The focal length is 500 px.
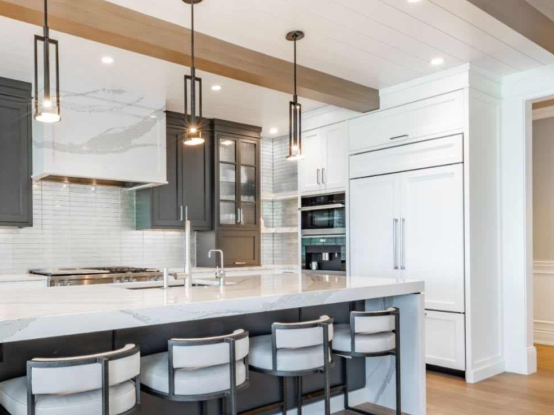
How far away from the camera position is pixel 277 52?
13.4 feet

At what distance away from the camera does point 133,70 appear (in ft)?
13.9

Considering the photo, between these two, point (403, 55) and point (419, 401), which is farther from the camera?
point (403, 55)

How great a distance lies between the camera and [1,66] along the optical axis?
12.7ft

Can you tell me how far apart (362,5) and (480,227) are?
230cm

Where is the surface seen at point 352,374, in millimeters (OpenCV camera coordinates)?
(517, 1203, 3667)

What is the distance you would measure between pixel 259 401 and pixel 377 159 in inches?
116

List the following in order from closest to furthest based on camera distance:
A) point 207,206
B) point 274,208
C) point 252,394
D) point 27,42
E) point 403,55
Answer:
point 252,394
point 27,42
point 403,55
point 207,206
point 274,208

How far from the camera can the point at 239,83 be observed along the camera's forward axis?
15.4ft

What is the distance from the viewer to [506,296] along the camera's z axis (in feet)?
16.4

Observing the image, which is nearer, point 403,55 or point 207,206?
point 403,55

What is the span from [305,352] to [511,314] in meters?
3.13

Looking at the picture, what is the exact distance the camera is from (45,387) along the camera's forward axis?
1.53 metres

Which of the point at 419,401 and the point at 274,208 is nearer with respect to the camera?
the point at 419,401

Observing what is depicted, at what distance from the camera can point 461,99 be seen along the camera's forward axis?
4.73 metres

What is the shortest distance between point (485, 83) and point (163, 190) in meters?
3.13

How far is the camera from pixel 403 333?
3.60 metres

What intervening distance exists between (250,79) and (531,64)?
7.99 feet

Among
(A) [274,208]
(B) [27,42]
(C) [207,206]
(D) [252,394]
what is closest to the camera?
(D) [252,394]

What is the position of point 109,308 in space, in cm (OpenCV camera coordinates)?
(-67, 40, 191)

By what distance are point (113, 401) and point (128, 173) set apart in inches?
129

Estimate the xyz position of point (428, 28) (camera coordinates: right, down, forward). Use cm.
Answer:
(100, -122, 391)

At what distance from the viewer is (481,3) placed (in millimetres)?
3173
